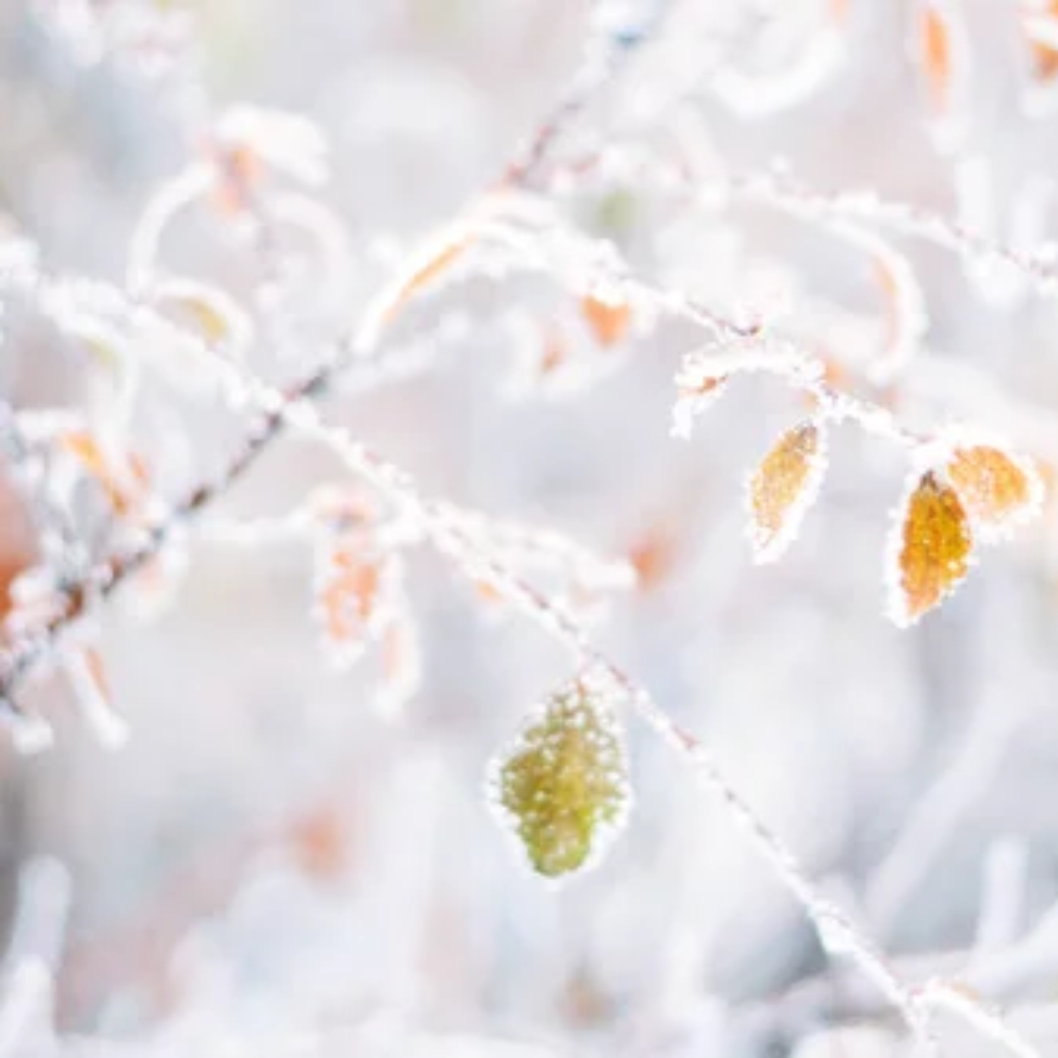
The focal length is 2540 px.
Input: I want to know how far the withered leaf near (927, 550) is from the camera. (in centimetres) Answer in JSON.
Output: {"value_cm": 34.0}
Input: Given 54 cm, is the surface at (582, 786) nearer the camera than that? Answer in JSON.
Output: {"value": true}
Input: Range to the surface at (579, 811)? (in centimetres) Answer in JSON.
Output: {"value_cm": 36.9}
Input: please estimate depth for the surface at (563, 764)
(in centimetres) Answer in JSON.
Output: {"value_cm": 37.1}
Input: I need the actual distance from the withered leaf near (927, 550) to the surface at (346, 547), not the on-screen one. (in centimetres) Answer in JSON.
Output: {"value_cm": 14.6}
Input: Could you estimate how far the surface at (346, 547) is from the camera? (in centimetres) Answer in JSON.
Output: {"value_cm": 45.6}
Input: If you stretched a string from the surface at (582, 786) straight to the surface at (579, 811), how long would it be? (in centimetres) Answer in JSON.
Output: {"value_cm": 0.4}
